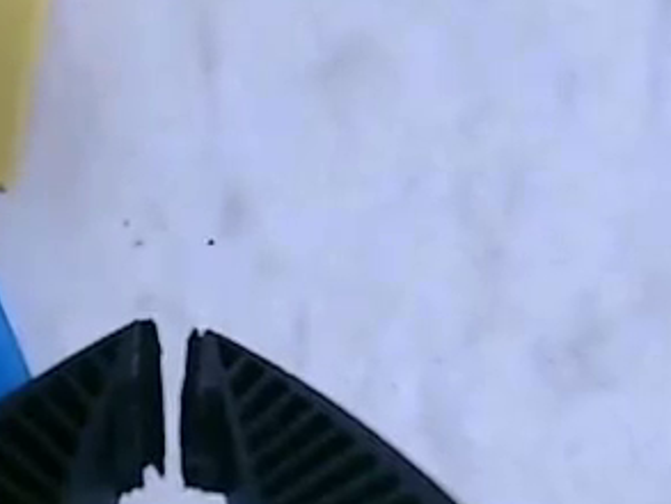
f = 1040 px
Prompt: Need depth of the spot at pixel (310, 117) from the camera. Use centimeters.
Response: about 16.5 cm

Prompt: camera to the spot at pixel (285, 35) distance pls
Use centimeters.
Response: about 16.1 cm

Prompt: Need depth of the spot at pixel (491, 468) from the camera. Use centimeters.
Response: about 18.2 cm

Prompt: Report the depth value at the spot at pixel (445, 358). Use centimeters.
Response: about 17.7 cm

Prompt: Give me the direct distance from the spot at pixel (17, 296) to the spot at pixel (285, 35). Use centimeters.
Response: about 6.0 cm

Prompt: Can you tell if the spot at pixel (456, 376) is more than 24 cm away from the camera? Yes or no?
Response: no

